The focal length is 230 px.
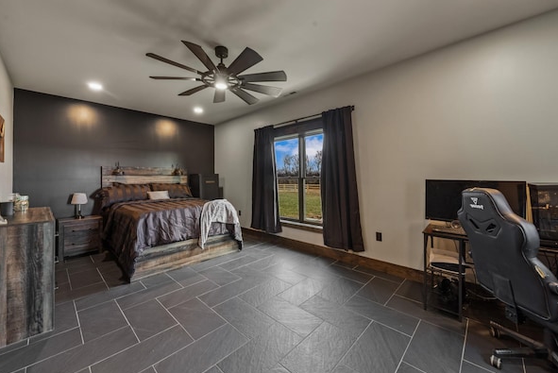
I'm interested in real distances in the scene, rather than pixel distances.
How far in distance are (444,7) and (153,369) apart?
3.58 m

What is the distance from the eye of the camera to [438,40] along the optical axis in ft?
7.98

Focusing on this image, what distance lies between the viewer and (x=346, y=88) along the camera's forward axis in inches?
134

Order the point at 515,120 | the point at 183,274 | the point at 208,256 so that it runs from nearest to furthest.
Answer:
the point at 515,120
the point at 183,274
the point at 208,256

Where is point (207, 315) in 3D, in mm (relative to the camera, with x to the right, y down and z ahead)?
(-664, 1192, 2085)

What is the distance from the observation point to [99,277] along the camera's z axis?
2.86 meters

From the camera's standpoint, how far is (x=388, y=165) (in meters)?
3.02

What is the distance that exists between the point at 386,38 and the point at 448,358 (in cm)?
286

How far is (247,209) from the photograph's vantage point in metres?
5.11

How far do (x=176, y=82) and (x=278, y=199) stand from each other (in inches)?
102

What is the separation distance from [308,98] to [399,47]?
1602 millimetres

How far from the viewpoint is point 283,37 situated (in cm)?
235

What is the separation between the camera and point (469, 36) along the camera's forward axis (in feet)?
7.82

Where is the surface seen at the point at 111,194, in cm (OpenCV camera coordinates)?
(-304, 14, 408)

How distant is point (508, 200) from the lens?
82.9 inches

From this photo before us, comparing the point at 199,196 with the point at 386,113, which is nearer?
the point at 386,113

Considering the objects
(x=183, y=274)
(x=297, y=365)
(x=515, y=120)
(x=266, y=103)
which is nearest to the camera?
(x=297, y=365)

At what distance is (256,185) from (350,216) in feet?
6.77

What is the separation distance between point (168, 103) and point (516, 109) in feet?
16.2

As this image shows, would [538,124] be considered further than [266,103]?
No

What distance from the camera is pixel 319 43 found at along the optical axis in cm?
248

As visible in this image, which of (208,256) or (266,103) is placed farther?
(266,103)

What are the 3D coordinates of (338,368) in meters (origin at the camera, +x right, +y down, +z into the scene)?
(0.39, 1.21, 1.51)
